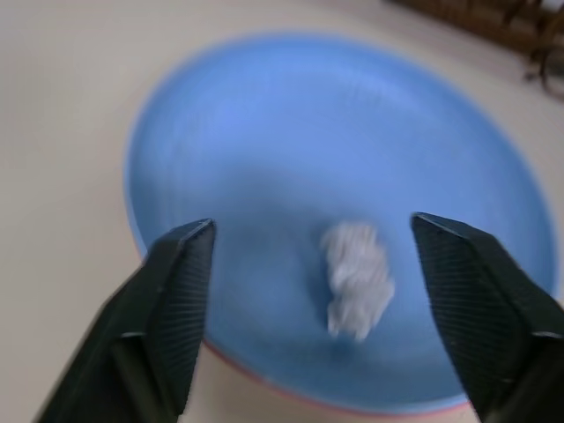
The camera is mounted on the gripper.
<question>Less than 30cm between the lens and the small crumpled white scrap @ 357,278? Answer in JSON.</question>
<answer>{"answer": true}</answer>
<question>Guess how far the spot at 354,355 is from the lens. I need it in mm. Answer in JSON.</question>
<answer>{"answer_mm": 131}</answer>
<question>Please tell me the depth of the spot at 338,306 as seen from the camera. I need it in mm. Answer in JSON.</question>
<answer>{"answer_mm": 139}</answer>
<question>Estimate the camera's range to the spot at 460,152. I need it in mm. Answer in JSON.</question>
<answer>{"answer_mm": 215}</answer>
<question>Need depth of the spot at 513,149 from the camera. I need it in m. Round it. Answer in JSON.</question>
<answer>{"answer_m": 0.21}</answer>
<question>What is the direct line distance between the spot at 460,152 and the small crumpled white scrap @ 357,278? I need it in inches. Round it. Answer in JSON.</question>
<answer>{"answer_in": 5}</answer>
